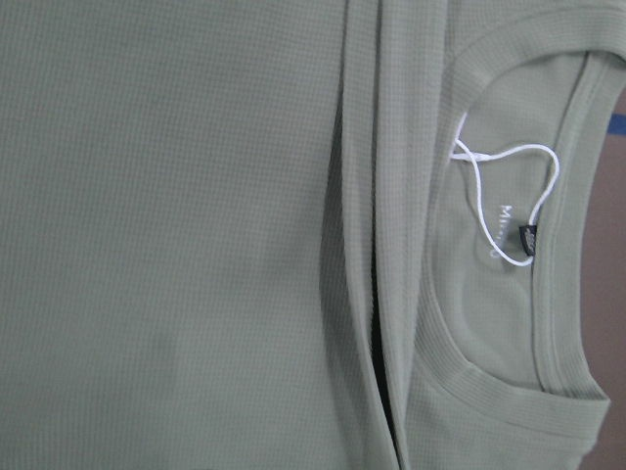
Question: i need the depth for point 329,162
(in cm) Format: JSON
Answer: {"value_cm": 19.2}

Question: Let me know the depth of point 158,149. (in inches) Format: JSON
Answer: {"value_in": 7.1}

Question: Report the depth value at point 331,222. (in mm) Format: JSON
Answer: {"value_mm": 195}

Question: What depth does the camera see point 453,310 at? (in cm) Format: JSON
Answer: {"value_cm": 20.9}

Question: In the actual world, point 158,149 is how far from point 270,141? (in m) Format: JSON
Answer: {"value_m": 0.045}

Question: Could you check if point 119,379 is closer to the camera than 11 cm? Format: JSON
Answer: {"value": false}

